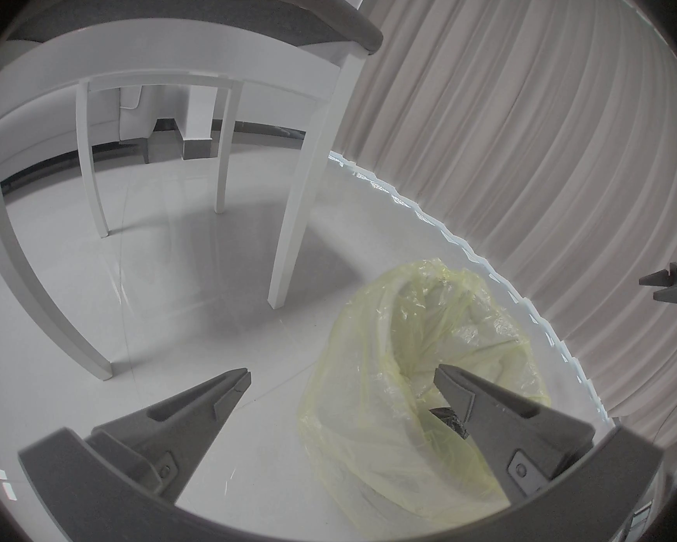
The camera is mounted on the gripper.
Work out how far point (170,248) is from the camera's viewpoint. Somewhere near 15.1 in.
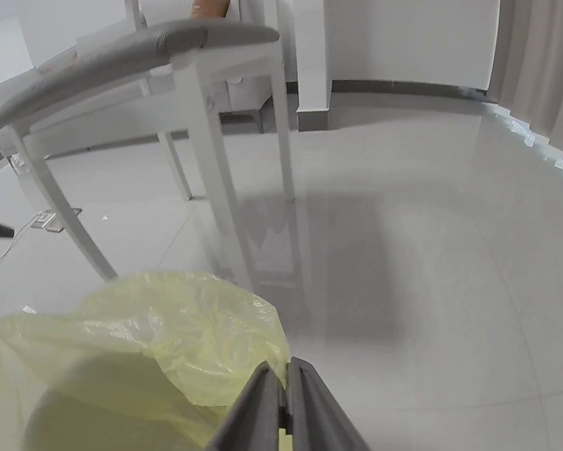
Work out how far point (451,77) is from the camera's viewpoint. Somewhere near 53.3 in.
